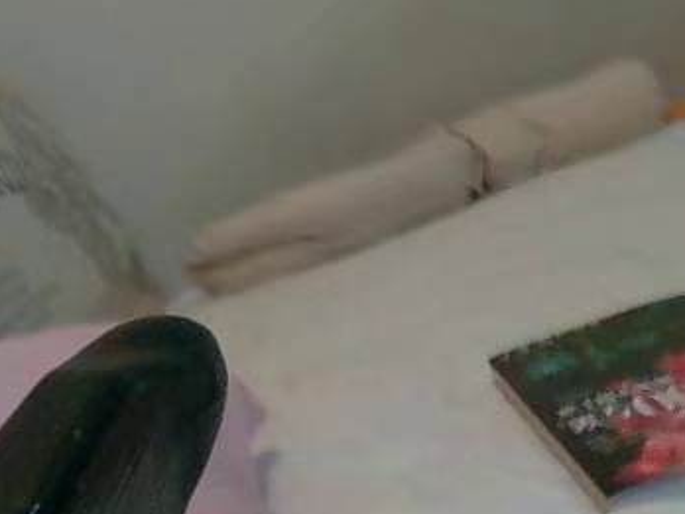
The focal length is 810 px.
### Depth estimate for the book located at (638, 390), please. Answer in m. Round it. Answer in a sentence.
The book located at (638, 390) sits 0.42 metres from the camera.

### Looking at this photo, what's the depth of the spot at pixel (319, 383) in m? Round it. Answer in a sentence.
From the viewpoint of this photo, the spot at pixel (319, 383) is 0.67 metres away.

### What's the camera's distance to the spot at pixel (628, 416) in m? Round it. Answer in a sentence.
Seen from the camera, the spot at pixel (628, 416) lies at a depth of 0.40 metres.

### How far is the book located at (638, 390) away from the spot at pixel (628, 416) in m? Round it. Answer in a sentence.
The book located at (638, 390) and the spot at pixel (628, 416) are 0.03 metres apart.

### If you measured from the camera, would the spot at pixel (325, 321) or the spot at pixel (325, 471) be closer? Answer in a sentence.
Between the spot at pixel (325, 321) and the spot at pixel (325, 471), the one that comes first in depth is the spot at pixel (325, 471).

